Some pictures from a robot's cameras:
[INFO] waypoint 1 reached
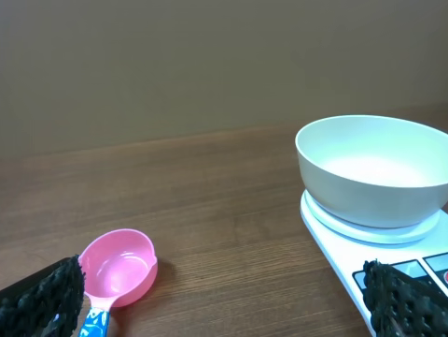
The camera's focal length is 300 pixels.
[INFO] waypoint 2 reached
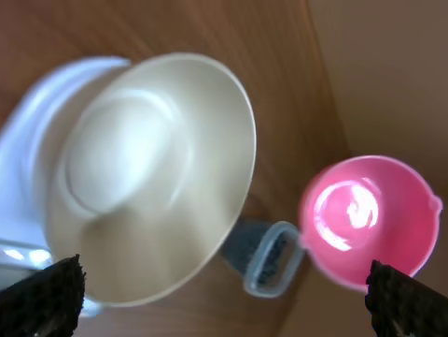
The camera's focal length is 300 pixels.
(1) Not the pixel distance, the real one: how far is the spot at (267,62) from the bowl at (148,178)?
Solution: roughly 24.4 centimeters
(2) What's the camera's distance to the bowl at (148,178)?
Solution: roughly 26.2 centimeters
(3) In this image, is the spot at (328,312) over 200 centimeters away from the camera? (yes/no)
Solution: no
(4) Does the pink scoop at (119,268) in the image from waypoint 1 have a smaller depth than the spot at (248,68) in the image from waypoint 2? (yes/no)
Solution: yes
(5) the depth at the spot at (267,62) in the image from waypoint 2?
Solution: roughly 40.8 centimeters
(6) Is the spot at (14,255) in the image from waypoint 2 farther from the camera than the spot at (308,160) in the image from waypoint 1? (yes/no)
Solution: no
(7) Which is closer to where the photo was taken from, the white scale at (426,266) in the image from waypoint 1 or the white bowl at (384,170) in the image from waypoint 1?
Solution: the white scale
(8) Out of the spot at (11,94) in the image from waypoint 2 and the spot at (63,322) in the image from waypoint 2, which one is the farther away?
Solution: the spot at (11,94) in the image from waypoint 2
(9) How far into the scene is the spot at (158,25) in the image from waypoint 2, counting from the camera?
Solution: roughly 26.8 centimeters
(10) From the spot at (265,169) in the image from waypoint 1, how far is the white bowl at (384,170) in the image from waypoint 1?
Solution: roughly 17.6 centimeters
